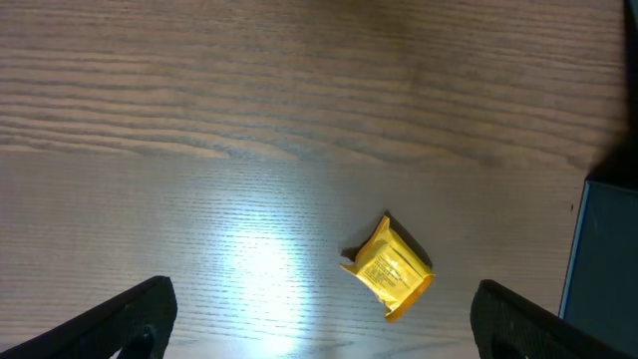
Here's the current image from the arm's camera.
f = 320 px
Between the surface at 159,75 and the surface at 276,317, the nearer to the camera turns out to be the surface at 159,75.
Between the surface at 9,144 and the surface at 528,267, the nearer to the camera turns out to be the surface at 9,144.
The camera is separated from the surface at 131,185 by 27.9 centimetres.
